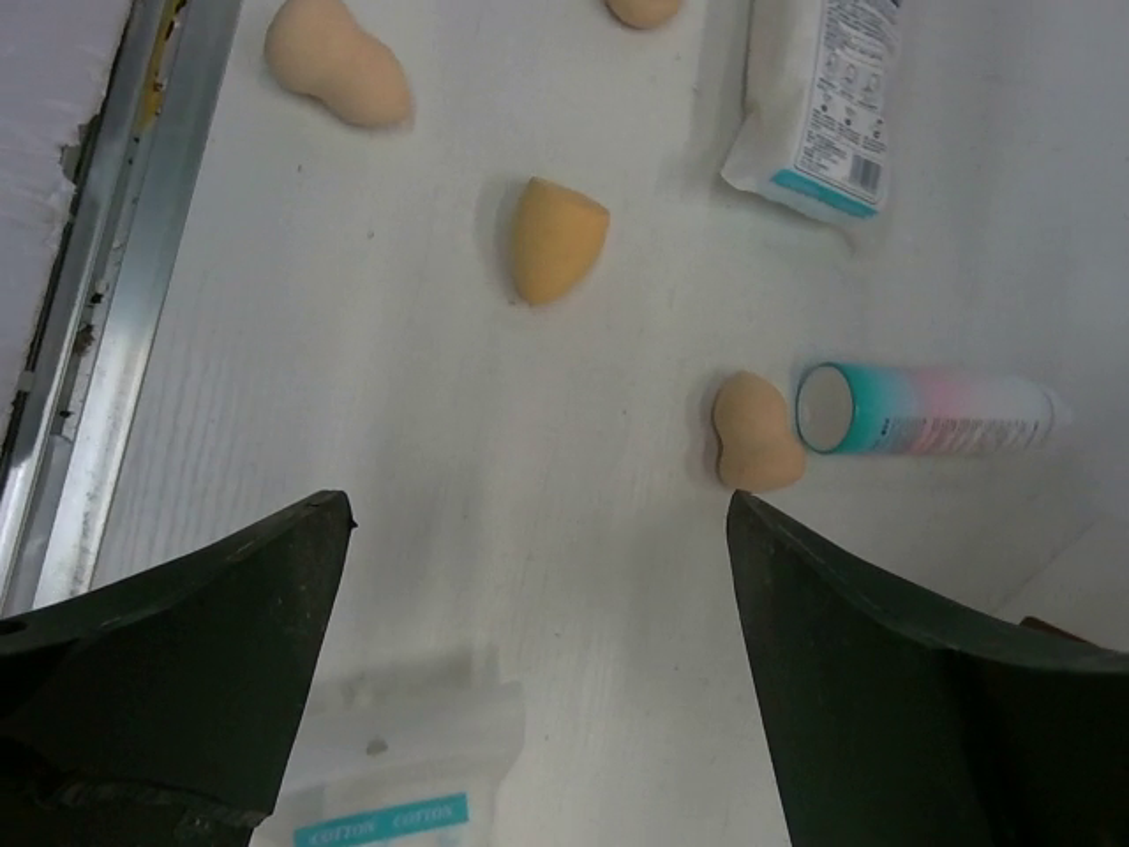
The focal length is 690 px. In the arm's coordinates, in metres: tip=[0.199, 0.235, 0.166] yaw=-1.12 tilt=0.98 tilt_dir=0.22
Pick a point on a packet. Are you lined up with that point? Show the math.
Packet: at (390, 777)
Where the gripper would land if lowered straight down: (431, 489)
Error right in the image ~ -0.017 m
Error up in the image ~ -0.106 m
Image right, in the arm's axes = (cos(yaw), sin(yaw)) = (cos(-1.12), sin(-1.12)) = (0.436, -0.900)
Image up, in the arm's axes = (-sin(yaw), cos(yaw)) = (0.900, 0.436)
Move = error right * image right + error up * image up = -0.017 * (0.436, -0.900) + (-0.106) * (0.900, 0.436) = (-0.103, -0.031) m
New position = tip + move = (0.199, 0.235) + (-0.103, -0.031) = (0.096, 0.204) m
Distance to move = sqrt((-0.103)**2 + (-0.031)**2) = 0.108 m
Lined up (within 0.02 m)? 0.108 >= 0.02, so no
